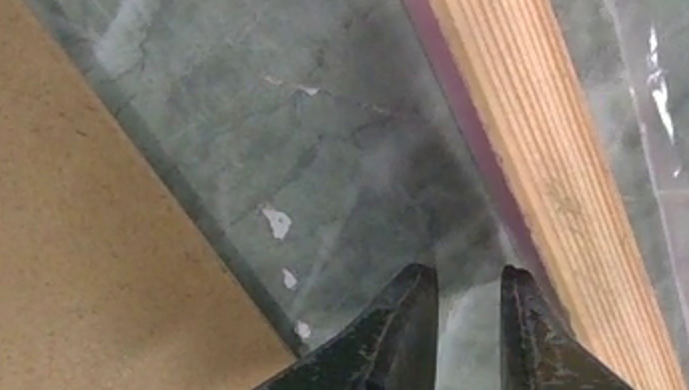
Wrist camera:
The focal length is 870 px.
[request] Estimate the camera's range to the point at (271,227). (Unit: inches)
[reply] 5.6 in
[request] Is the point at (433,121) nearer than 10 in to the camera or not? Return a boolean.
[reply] true
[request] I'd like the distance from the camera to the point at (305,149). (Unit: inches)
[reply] 5.5 in
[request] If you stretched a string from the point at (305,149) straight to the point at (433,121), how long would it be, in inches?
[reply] 0.8 in
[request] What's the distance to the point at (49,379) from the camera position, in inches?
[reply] 5.6 in
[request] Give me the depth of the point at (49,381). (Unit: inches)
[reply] 5.6 in
